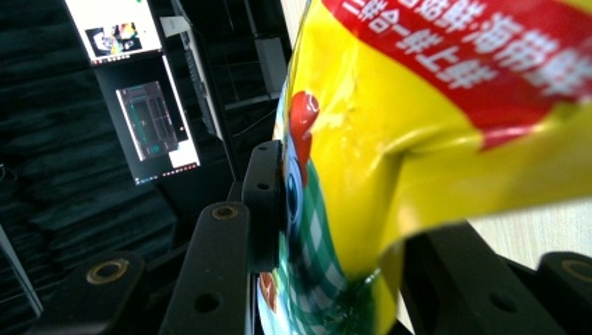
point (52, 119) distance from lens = 6ft.
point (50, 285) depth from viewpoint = 7ft.
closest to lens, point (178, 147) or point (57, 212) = Point (178, 147).
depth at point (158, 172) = 5ft.
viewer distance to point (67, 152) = 6ft.
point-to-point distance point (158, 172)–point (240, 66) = 3ft.
